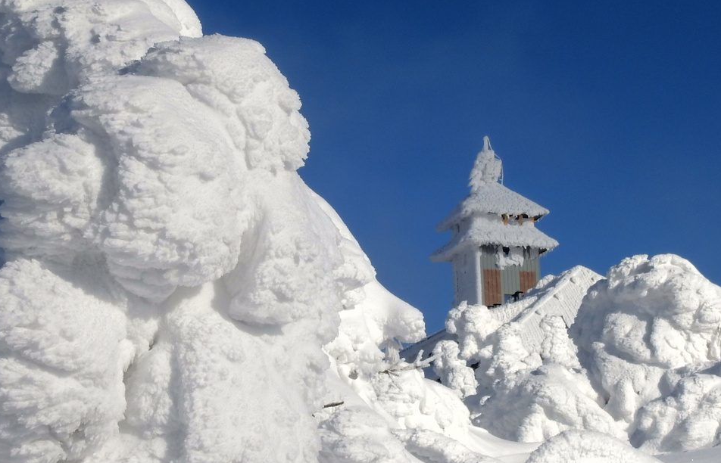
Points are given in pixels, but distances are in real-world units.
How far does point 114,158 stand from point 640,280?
10580mm

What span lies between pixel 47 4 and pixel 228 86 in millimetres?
1502

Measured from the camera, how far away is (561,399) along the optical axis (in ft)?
35.7

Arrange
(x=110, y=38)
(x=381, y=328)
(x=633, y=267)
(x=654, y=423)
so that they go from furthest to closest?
(x=633, y=267)
(x=654, y=423)
(x=381, y=328)
(x=110, y=38)

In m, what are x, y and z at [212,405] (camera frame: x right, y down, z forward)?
(-0.61, 0.73, 4.21)

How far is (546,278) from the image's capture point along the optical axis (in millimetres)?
26276

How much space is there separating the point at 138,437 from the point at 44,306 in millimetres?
733

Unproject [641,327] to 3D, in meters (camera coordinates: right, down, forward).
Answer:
(3.89, 1.34, 13.55)

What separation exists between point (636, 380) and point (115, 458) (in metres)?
10.0

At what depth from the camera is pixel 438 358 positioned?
16.6 meters

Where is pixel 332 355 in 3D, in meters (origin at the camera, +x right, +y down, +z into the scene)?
(-0.20, 0.93, 7.46)

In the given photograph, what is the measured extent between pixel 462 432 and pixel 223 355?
545 cm

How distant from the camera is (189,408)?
13.8ft

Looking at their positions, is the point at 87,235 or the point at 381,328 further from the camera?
the point at 381,328

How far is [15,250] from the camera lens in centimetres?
411

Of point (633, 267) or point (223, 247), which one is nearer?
point (223, 247)

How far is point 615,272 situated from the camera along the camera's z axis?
46.4ft

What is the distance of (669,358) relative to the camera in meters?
13.2

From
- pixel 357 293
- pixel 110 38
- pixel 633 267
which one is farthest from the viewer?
pixel 633 267

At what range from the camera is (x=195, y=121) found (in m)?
4.22

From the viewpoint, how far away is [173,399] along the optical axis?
4.28 metres

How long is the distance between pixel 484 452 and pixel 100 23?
5651 millimetres
